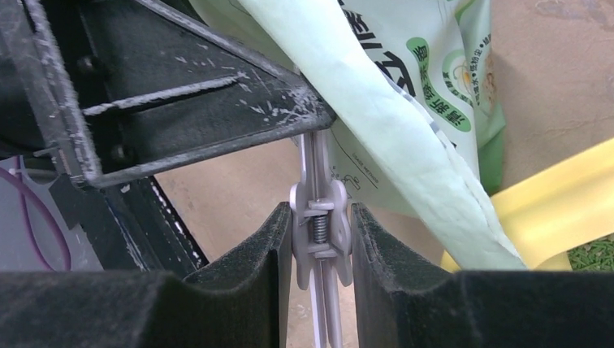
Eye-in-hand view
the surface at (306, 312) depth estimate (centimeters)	31.7
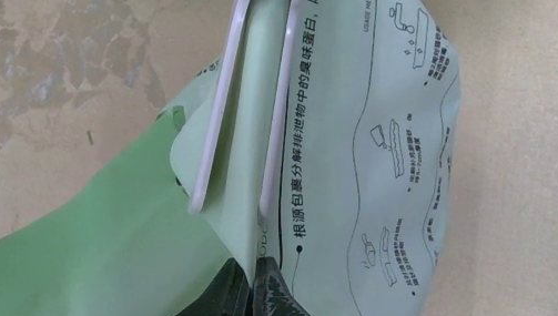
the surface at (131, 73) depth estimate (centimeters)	34.5
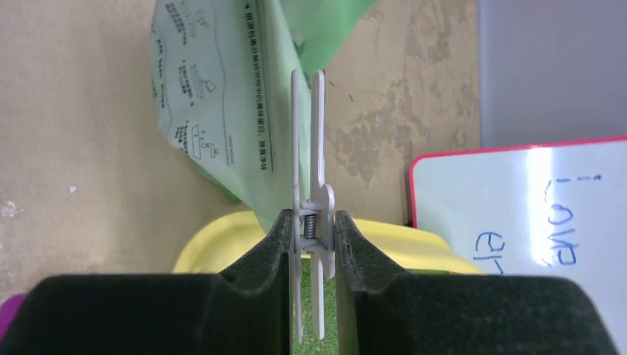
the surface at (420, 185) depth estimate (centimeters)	46.3
